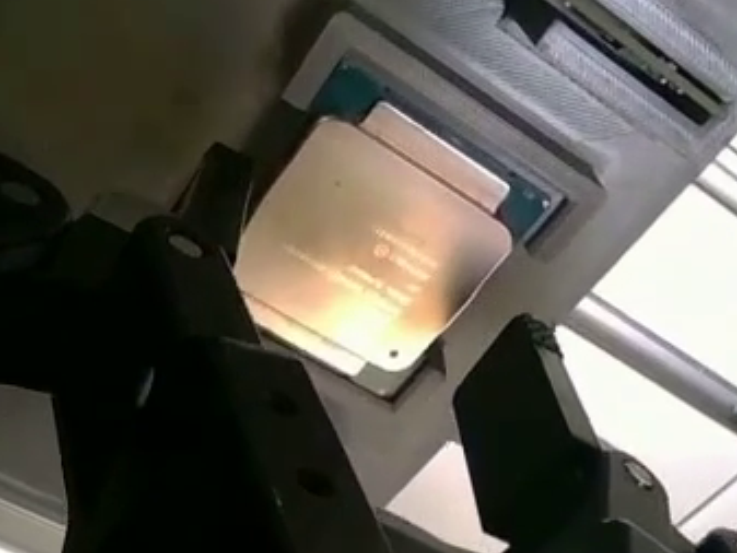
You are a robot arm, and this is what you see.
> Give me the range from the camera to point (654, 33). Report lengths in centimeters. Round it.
Its depth is about 13 cm.
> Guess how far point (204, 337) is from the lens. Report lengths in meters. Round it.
Close to 0.09 m.
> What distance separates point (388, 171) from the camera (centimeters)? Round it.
I'd estimate 15 cm.
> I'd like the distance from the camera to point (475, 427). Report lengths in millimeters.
It's about 145 mm away.
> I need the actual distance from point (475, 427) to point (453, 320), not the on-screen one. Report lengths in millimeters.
My estimate is 25 mm.
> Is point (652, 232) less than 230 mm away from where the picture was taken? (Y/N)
Y
